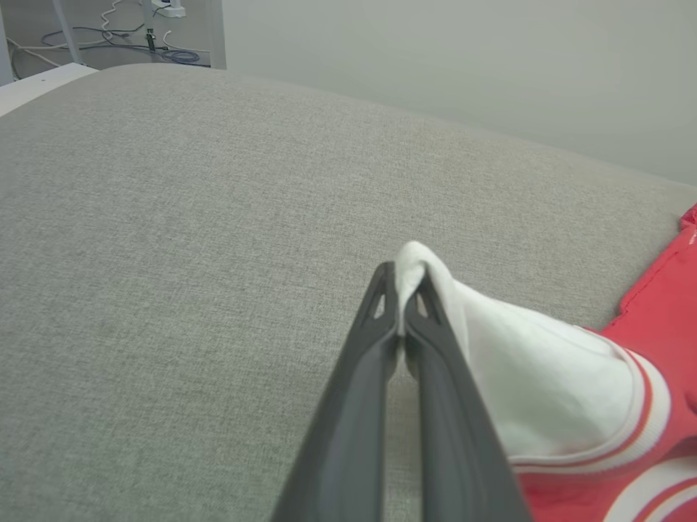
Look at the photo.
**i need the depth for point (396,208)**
about 0.256 meters

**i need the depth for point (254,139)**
about 0.295 meters

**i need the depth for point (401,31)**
about 0.544 meters

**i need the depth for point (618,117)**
about 0.559 meters

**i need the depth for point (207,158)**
about 0.271 meters

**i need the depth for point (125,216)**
about 0.224 meters

